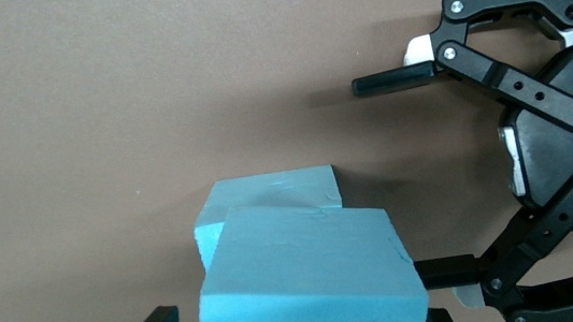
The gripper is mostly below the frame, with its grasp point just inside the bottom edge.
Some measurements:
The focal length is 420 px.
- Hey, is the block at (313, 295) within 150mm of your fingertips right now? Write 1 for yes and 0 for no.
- 1
